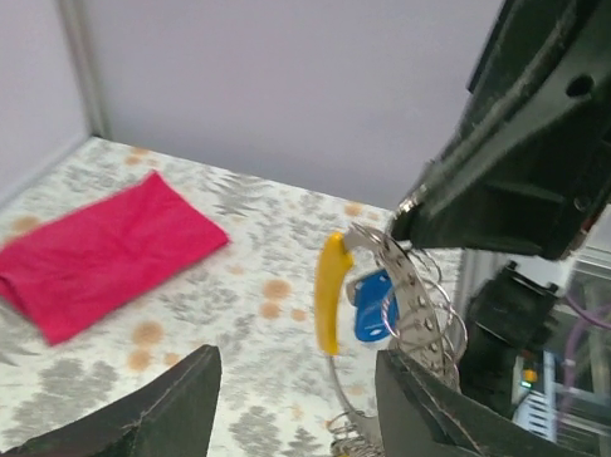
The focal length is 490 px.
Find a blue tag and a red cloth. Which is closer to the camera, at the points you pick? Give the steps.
Blue tag: at (372, 286), depth ≈ 17.4 cm
Red cloth: at (93, 259), depth ≈ 67.4 cm
Compare the depths: 17.4 < 67.4
Closer to the camera: blue tag
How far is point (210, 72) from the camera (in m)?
0.815
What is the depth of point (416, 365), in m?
0.122
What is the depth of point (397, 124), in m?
0.779
